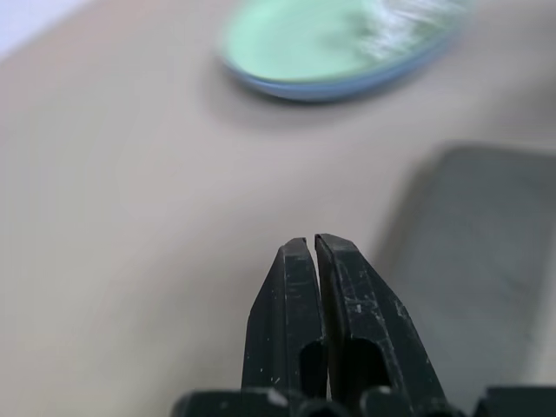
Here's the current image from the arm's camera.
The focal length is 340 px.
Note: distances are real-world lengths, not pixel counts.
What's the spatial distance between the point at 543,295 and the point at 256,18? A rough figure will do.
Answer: Approx. 13 inches
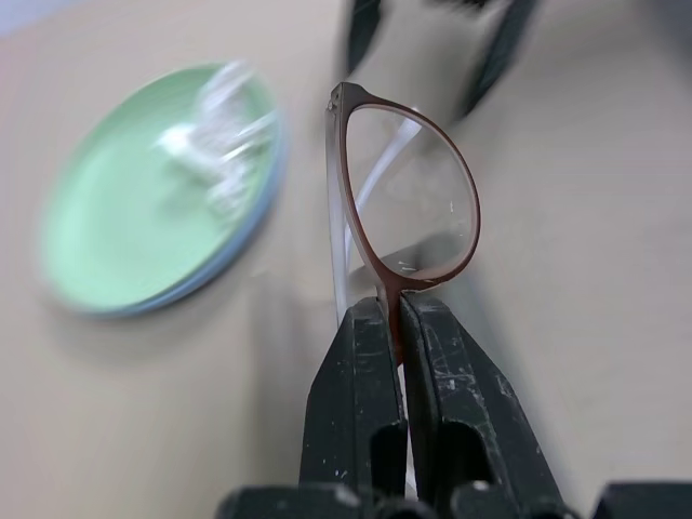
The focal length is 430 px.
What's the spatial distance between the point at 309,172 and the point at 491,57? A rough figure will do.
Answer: Approx. 5 inches
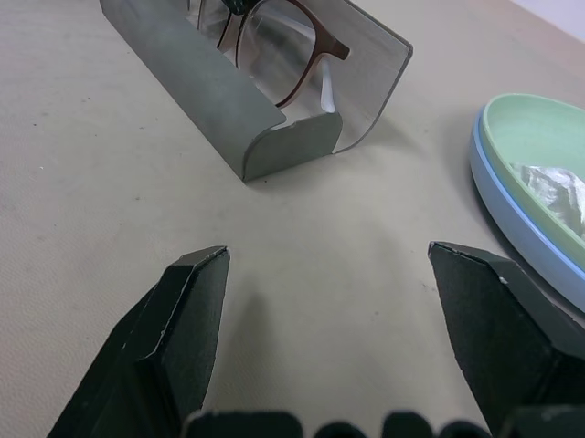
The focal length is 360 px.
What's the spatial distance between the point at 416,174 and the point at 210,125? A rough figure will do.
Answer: Approx. 4 inches
